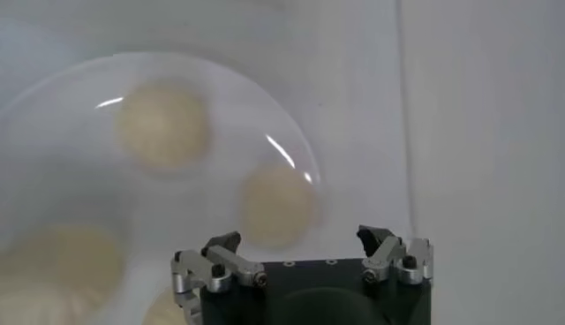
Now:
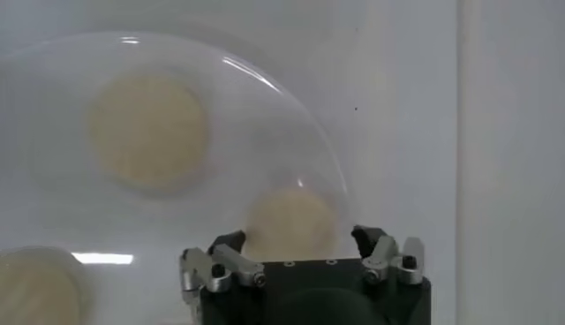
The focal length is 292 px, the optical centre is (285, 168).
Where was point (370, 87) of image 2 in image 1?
[333, 89]
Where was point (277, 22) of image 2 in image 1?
[256, 40]
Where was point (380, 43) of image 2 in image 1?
[339, 54]
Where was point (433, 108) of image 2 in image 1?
[384, 104]
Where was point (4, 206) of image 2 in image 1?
[57, 187]
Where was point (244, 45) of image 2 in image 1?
[231, 59]
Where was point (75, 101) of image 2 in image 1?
[105, 105]
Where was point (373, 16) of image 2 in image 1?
[332, 33]
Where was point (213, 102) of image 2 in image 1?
[211, 104]
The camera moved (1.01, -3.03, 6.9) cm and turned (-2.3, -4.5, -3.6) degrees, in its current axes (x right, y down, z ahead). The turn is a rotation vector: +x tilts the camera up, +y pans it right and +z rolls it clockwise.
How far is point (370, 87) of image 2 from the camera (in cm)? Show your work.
Match in image 1: (333, 89)
Lens distortion: small
With the camera's turn undone = (333, 89) rotated by (2.3, 4.5, 3.6) degrees = (363, 79)
Shift in y = 79 - 87 = -8 px, too small to triangulate
Depth by eye ≈ 32.2 cm
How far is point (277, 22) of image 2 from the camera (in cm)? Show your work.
Match in image 1: (256, 40)
Lens distortion: small
With the camera's turn undone = (256, 40) rotated by (2.3, 4.5, 3.6) degrees = (287, 25)
Shift in x = 287 - 277 = 10 px
Pixels from centre = 287 - 285 = 2 px
Depth = (focal length × move right - pixels from centre × move ahead) / shift = (292 × 1.01 - 2 × 6.9) / 10 = (294.92 - 13.8) / 10 = 281.12 / 10 = 28.1 cm
